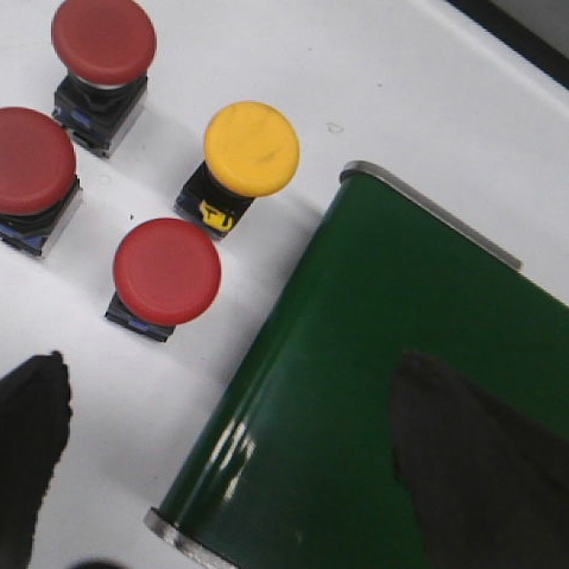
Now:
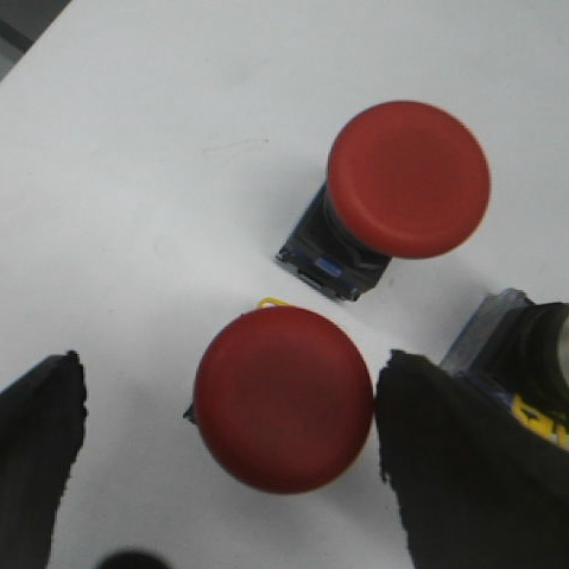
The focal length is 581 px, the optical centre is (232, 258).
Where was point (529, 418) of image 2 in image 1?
[210, 213]
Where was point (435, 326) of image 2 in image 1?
[174, 176]
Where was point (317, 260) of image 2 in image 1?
[73, 113]
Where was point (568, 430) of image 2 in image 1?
[235, 221]
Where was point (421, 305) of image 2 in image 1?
[164, 163]
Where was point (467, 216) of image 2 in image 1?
[139, 60]
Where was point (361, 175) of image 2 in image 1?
[72, 31]
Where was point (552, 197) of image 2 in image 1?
[259, 94]
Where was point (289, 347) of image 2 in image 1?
[20, 129]
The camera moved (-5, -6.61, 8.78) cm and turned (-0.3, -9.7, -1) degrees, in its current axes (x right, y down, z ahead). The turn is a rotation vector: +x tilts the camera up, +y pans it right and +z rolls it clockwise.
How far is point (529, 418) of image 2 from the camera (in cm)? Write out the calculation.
Same point in image 1: (210, 213)
Lens distortion: small
Corrected for the turn = (210, 213) rotated by (0.3, 9.7, 1) degrees = (310, 210)
Disparity in x = 310 - 529 = -219 px
Pixels from centre = 310 - 232 = 78 px
Depth = (focal length * move right - pixels from centre * move ahead) / disparity = (581 * (-5) - 78 * 8.78) / (-219) = (-2905 - 684.84) / (-219) = -3589.84 / (-219) = 16.4 cm
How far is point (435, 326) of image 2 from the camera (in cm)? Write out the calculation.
Same point in image 1: (174, 176)
Lens distortion: small
Corrected for the turn = (174, 176) rotated by (0.3, 9.7, 1) degrees = (274, 173)
Disparity in x = 274 - 435 = -161 px
Pixels from centre = 274 - 232 = 42 px
Depth = (focal length * move right - pixels from centre * move ahead) / disparity = (581 * (-5) - 42 * 8.78) / (-161) = (-2905 - 368.76) / (-161) = -3273.76 / (-161) = 20.3 cm
